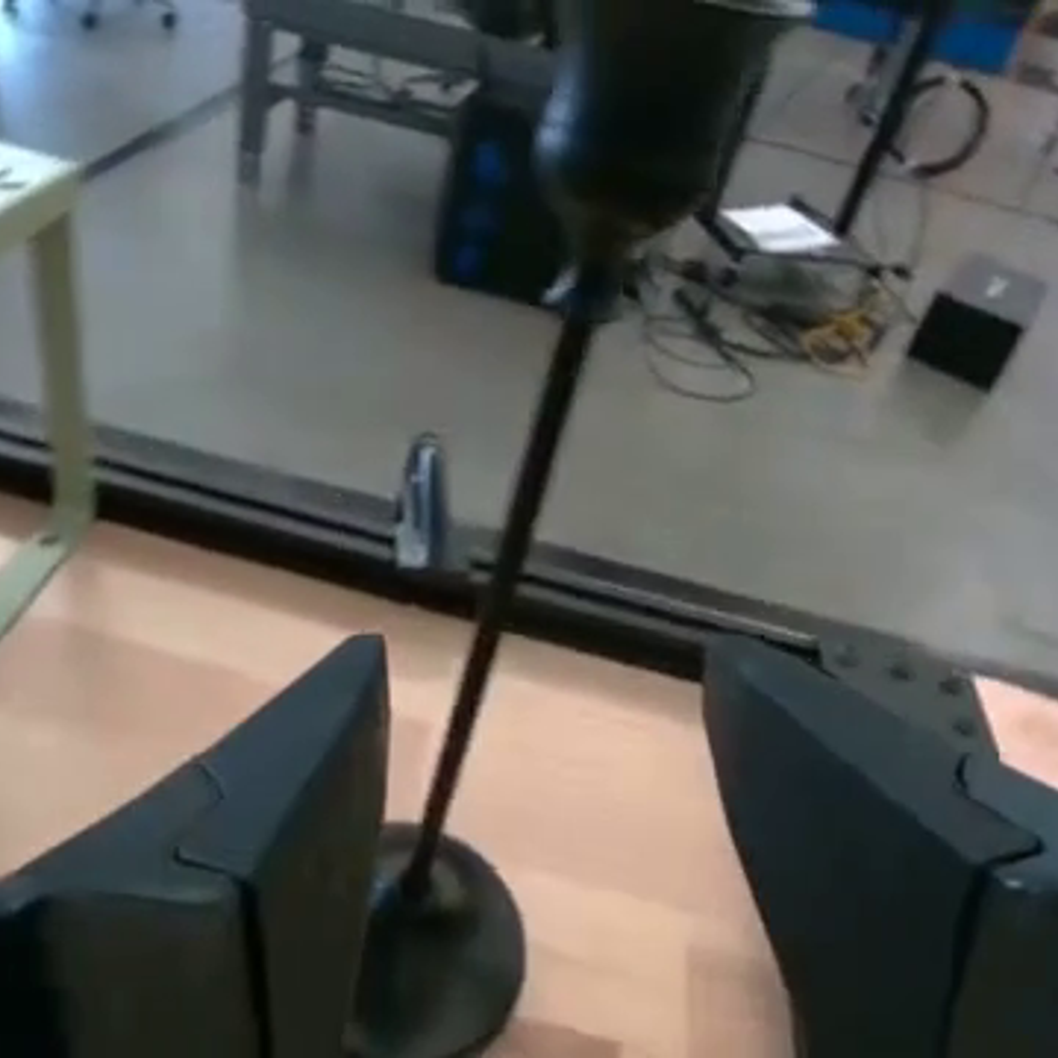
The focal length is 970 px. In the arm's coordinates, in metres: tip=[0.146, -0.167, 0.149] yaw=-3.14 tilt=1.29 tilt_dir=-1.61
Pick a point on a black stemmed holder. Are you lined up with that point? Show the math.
Black stemmed holder: at (662, 57)
Going straight down, the gripper lands: below the picture
Offset right in the picture ≈ 0.002 m
Offset up in the picture ≈ 0.045 m
Picture right, in the arm's axes = (cos(yaw), sin(yaw)) = (cos(-3.14), sin(-3.14)) = (-1.000, -0.002)
Picture up, in the arm's axes = (-sin(yaw), cos(yaw)) = (0.002, -1.000)
Move = offset right × picture right + offset up × picture up = 0.002 × (-1.000, -0.002) + 0.045 × (0.002, -1.000) = (-0.002, -0.045) m
Target = tip + move = (0.146, -0.167) + (-0.002, -0.045) = (0.144, -0.212) m
Length of the move = √((-0.002)² + (-0.045)²) = 0.045 m
Lined up (within 0.02 m)? 0.045 ≥ 0.02, so no
